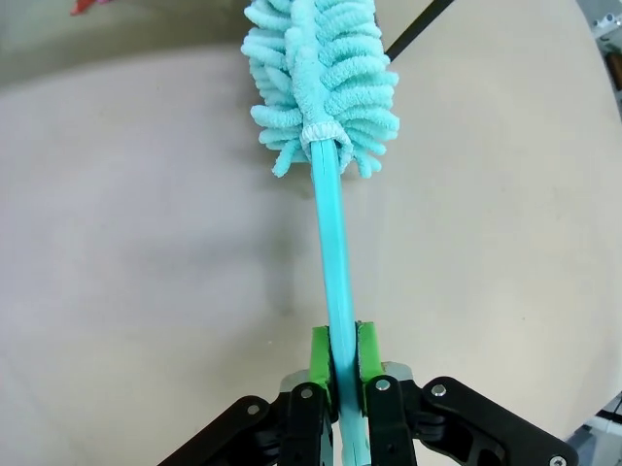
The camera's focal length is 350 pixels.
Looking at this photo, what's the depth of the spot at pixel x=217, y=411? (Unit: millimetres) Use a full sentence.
In camera coordinates, the spot at pixel x=217, y=411 has a depth of 203 millimetres.
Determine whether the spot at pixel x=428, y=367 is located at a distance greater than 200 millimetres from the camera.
yes
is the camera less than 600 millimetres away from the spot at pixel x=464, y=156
yes
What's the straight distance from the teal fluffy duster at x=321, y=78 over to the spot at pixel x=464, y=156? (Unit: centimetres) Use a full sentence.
The distance of the teal fluffy duster at x=321, y=78 from the spot at pixel x=464, y=156 is about 17.3 centimetres.
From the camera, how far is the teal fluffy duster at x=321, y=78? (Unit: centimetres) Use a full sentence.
The distance between the lens and the teal fluffy duster at x=321, y=78 is 12.6 centimetres.
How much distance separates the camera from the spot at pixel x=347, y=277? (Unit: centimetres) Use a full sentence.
From the viewpoint of this photo, the spot at pixel x=347, y=277 is 12.7 centimetres away.
